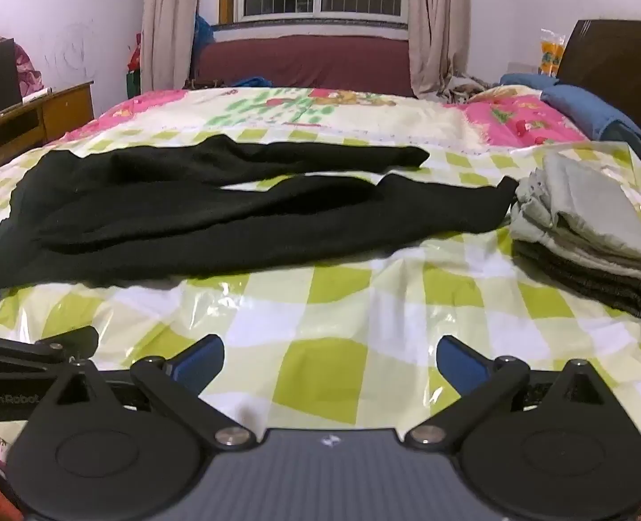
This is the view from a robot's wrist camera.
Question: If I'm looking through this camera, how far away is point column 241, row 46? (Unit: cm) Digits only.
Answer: 199.8

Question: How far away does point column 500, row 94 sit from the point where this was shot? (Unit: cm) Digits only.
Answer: 104.5

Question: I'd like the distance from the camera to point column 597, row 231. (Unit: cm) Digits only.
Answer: 25.9

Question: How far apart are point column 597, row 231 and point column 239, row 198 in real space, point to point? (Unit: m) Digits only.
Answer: 0.425

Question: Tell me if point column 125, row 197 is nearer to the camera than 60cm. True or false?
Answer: True

